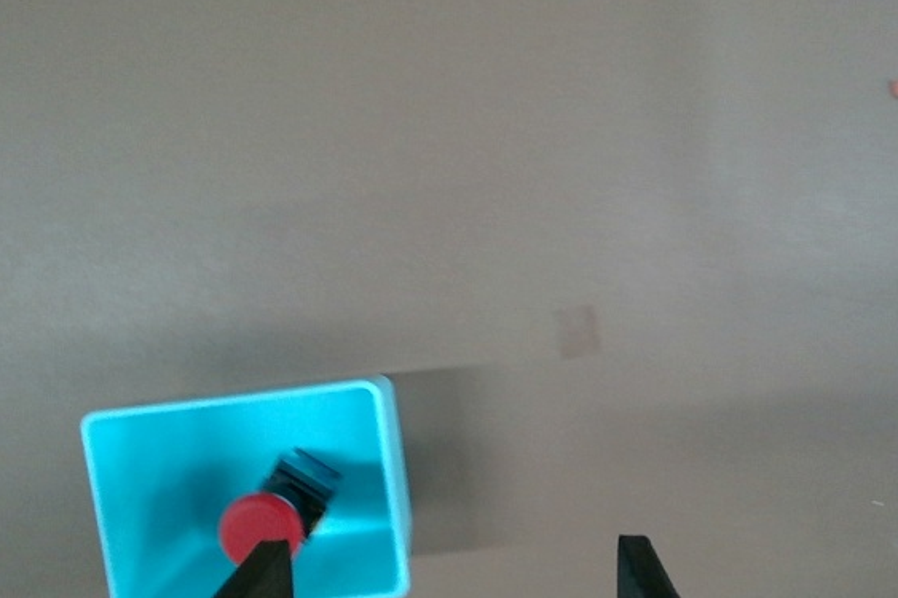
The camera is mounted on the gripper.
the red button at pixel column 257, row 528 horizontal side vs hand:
Left.
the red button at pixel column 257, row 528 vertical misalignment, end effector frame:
4cm down.
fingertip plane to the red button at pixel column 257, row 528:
12cm.
